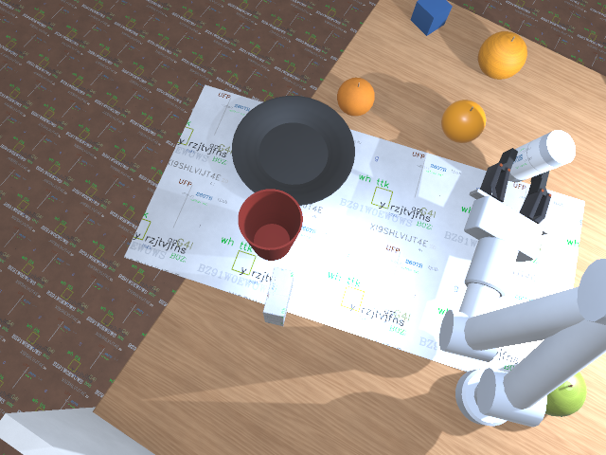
nearer the camera? the block @ x=431, y=14 or the bottle @ x=543, y=155
Tell me briefly.
Answer: Closer: the bottle
At what distance from the camera does the box @ x=278, y=296 appear? Answer in a sentence.
Answer: The depth is 0.65 metres.
From the camera, how far is the plate @ x=294, y=148? Tell me briefly.
Answer: About 0.83 metres.
distance camera the surface at x=474, y=128
Tell me briefly.
Answer: Around 0.80 metres.
The surface at x=315, y=282 — depth? Answer in a sentence.
Answer: I'd say 0.76 metres.
I'd like the distance from the camera to the surface at x=264, y=185. Tell me briefly.
Answer: About 0.80 metres.
Relative to the camera, is the surface at x=502, y=33 nearer than the surface at x=473, y=263? (Y/N)
Answer: N
how far away is the surface at x=461, y=221 from the camera in this shot
Answer in a sentence.
Answer: It's about 0.80 metres away.
